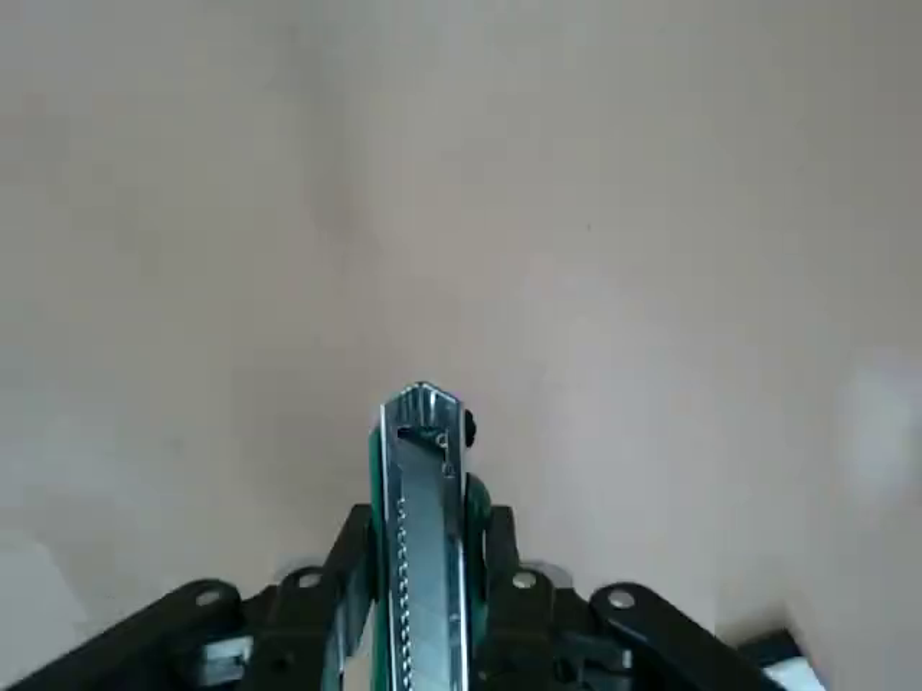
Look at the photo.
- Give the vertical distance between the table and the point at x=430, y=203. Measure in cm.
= 0.0
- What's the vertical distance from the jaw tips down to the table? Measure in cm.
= 30.1
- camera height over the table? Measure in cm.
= 42.7
